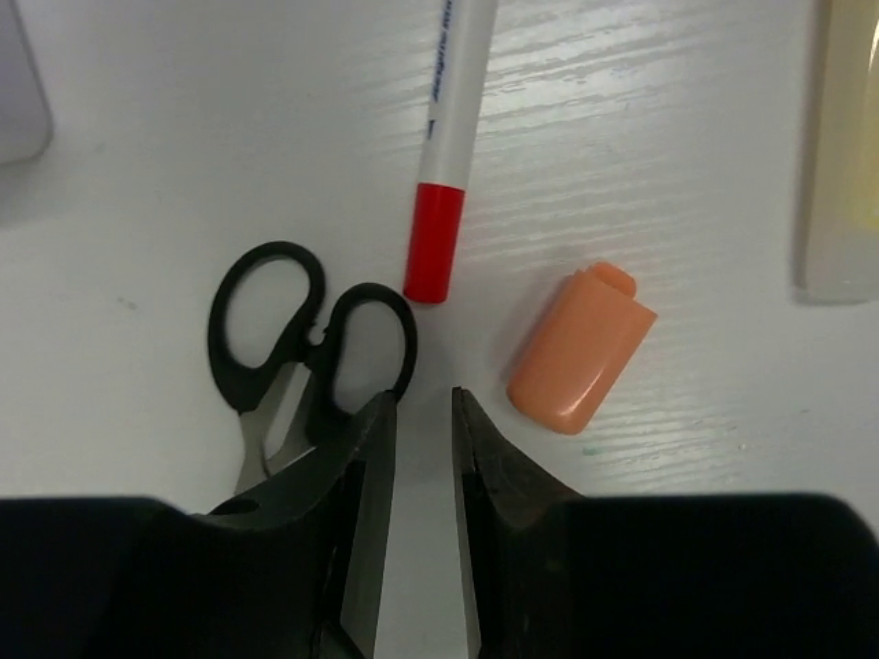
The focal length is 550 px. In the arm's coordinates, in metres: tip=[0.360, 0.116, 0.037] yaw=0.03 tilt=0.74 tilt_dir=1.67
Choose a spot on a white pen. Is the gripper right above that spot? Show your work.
White pen: at (462, 116)
Going straight down, the gripper lands at: (426, 395)
Gap right in the image ≈ 0.010 m
Gap up in the image ≈ 0.076 m
Image right, in the arm's axes = (cos(yaw), sin(yaw)) = (cos(0.03), sin(0.03)) = (1.000, 0.030)
Image up, in the arm's axes = (-sin(yaw), cos(yaw)) = (-0.030, 1.000)
Move = gap right · image right + gap up · image up = 0.010 · (1.000, 0.030) + 0.076 · (-0.030, 1.000) = (0.008, 0.076) m
Goal = tip + move = (0.360, 0.116) + (0.008, 0.076) = (0.368, 0.192) m
Distance to move = √(0.008² + 0.076²) = 0.076 m
Lined up (within 0.02 m)? 0.076 ≥ 0.02, so no
